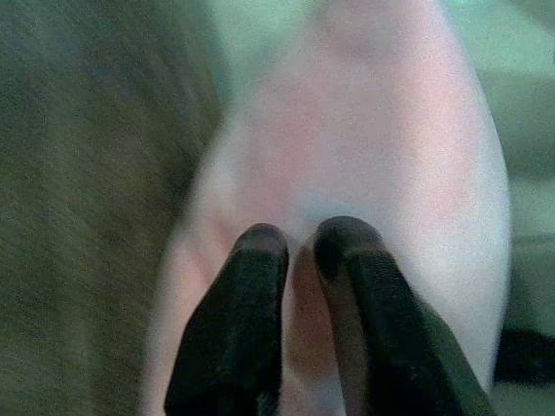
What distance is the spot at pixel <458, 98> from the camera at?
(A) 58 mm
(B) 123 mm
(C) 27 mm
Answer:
B
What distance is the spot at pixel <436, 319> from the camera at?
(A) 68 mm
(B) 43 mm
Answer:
A
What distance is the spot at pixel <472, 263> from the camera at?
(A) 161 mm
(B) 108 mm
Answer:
B
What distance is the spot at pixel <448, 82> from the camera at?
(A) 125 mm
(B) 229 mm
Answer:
A
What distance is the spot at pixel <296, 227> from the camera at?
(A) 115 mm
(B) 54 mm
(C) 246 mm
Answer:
A
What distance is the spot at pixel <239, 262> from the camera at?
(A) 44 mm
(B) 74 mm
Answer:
B
